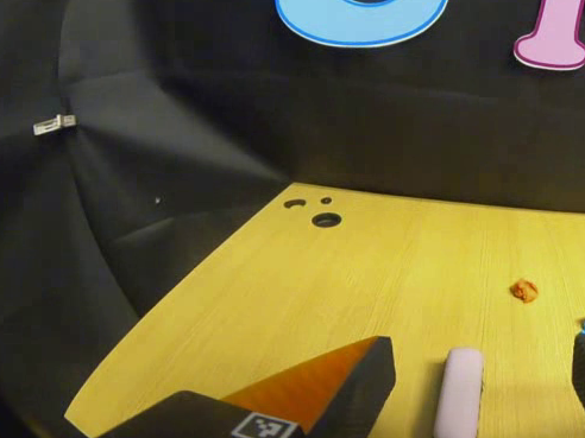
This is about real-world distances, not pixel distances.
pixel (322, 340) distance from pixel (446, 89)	44 cm
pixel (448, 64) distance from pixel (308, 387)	54 cm
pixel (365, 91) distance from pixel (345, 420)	57 cm
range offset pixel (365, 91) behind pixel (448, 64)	9 cm
